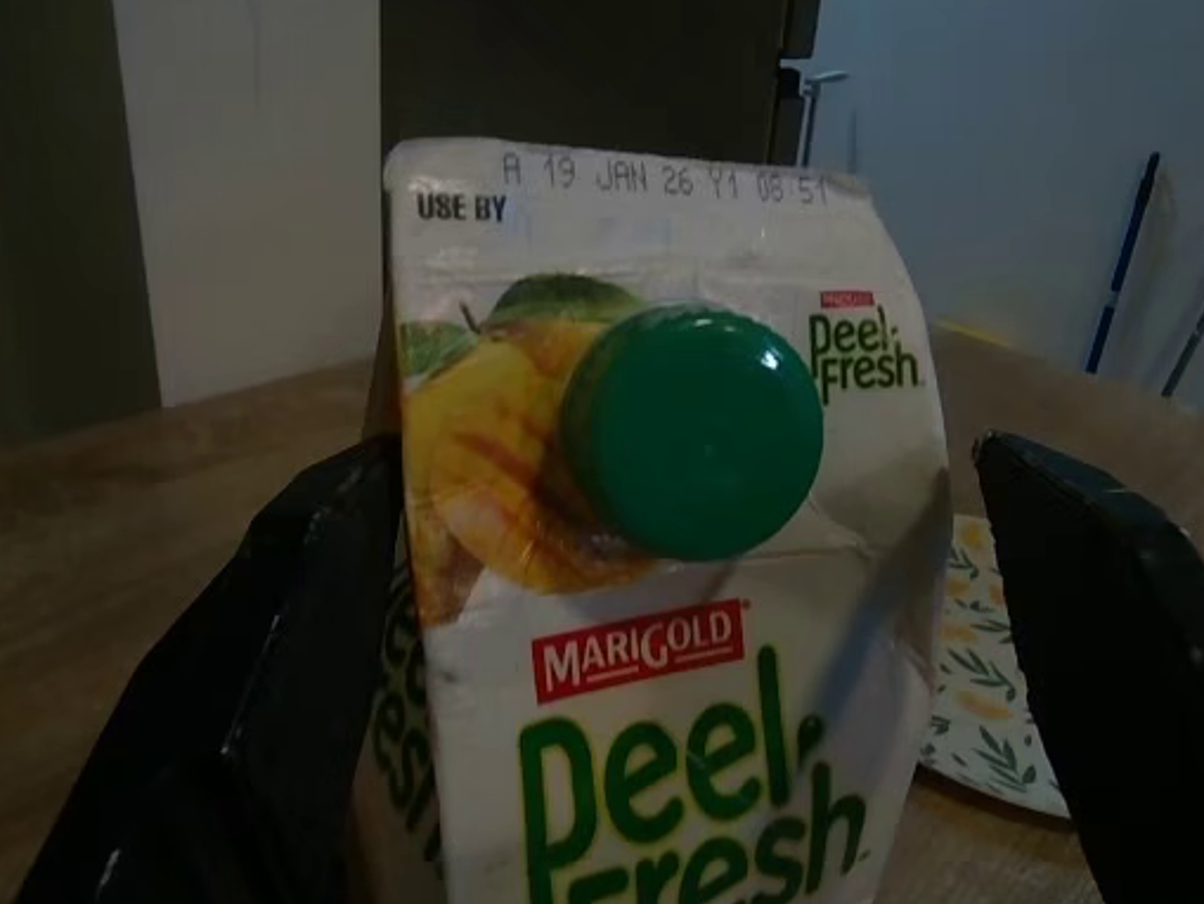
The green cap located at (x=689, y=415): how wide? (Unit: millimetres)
27
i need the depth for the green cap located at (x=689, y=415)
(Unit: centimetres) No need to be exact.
9
